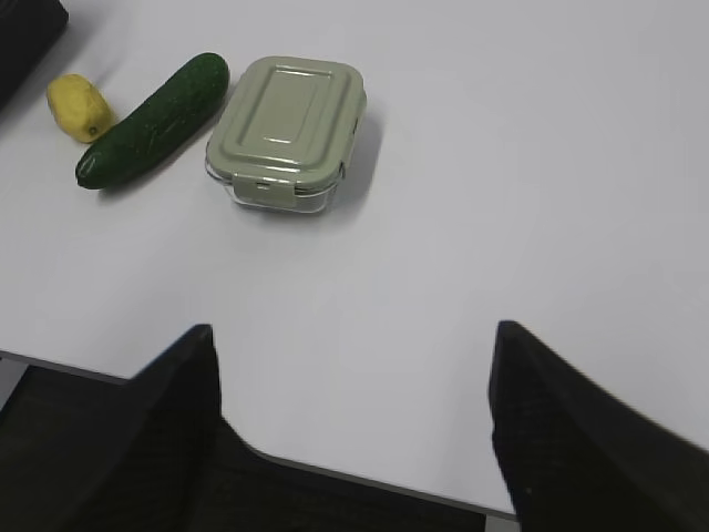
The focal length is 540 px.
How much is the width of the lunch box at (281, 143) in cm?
10.4 cm
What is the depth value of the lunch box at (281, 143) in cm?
40.0 cm
